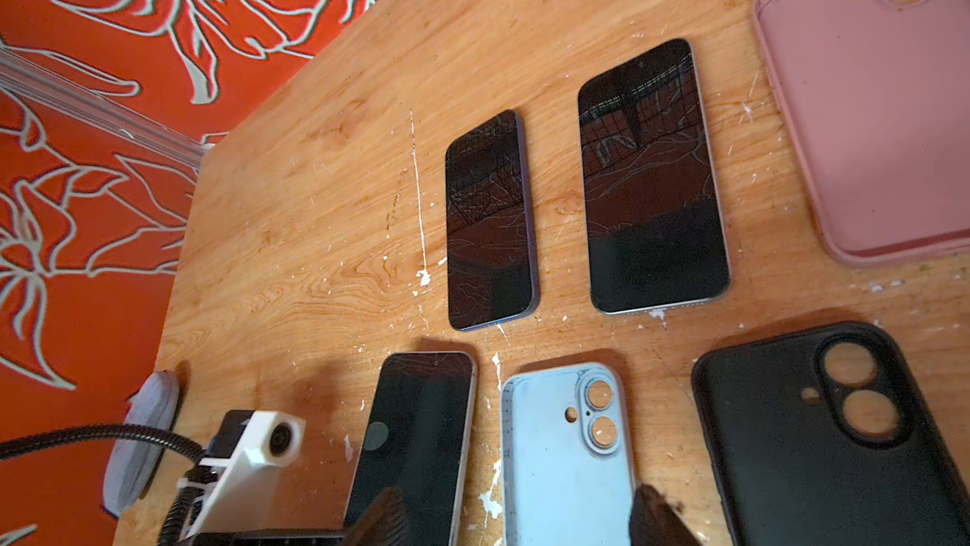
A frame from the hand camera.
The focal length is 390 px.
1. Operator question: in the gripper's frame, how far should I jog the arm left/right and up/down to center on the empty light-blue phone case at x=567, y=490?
Right: 0.03 m, then down: 0.09 m.
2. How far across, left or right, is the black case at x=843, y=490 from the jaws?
Right: 0.12 m.
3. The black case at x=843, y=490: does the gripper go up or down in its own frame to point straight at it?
Down.
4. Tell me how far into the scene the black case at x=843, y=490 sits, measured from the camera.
~0.14 m.
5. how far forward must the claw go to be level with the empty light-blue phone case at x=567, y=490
~0.07 m.
